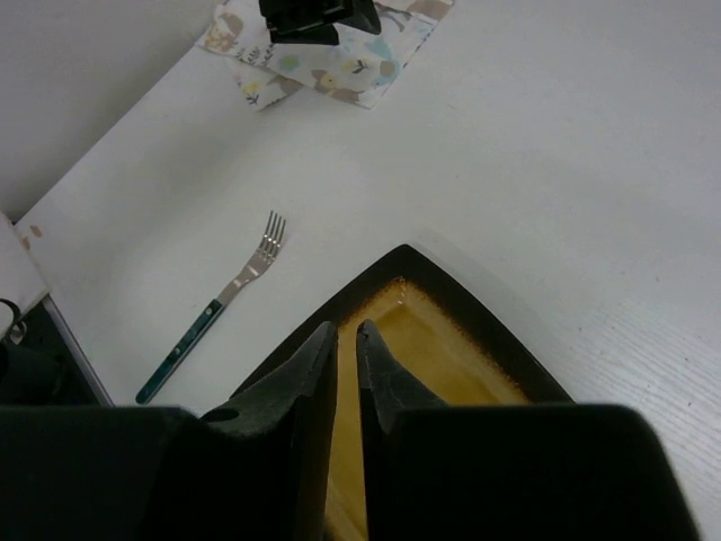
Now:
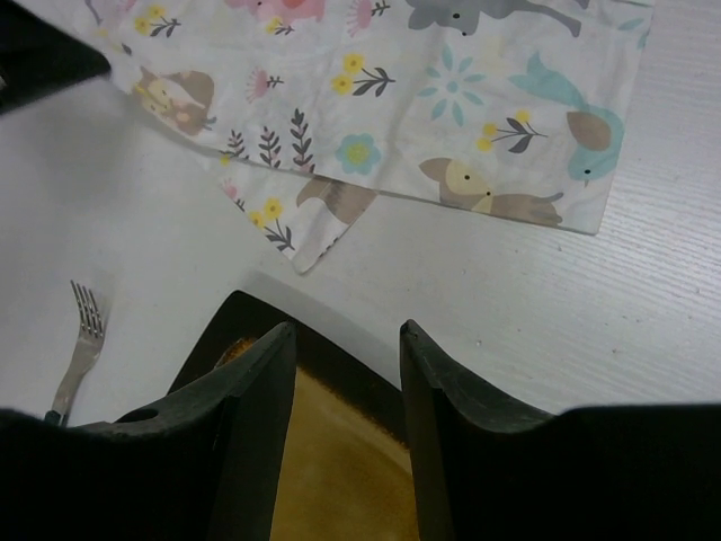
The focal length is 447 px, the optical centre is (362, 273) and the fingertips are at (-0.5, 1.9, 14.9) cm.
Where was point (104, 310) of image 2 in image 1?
[284, 238]
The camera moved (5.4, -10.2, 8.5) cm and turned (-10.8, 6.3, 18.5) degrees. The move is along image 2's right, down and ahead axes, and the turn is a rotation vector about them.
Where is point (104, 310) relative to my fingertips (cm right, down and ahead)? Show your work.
In image 1: (284, 238)
Lens distortion: small
Without the rotation = (284, 238) rotated by (10.8, -6.3, -18.5) degrees = (208, 187)
Shift in y = 187 − 310 = -123 px
Pixels from centre = 187 − 273 = -86 px
Depth = (focal length × move down − pixels from centre × move ahead) ÷ shift = (447 × (-10.2) − (-86) × 8.5) ÷ (-123) = (-4559.4 − (-731)) ÷ (-123) = -3828.4 ÷ (-123) = 31.1 cm
Right of the camera ≈ -18.2 cm
Down from the camera ≈ 2.6 cm
From the fingertips = (right, down, depth) − fingertips = (-18.2, 2.6, 31.1) − (-0.5, 1.9, 14.9) = (-17.7, 0.7, 16.2) cm
Between the fingers? no
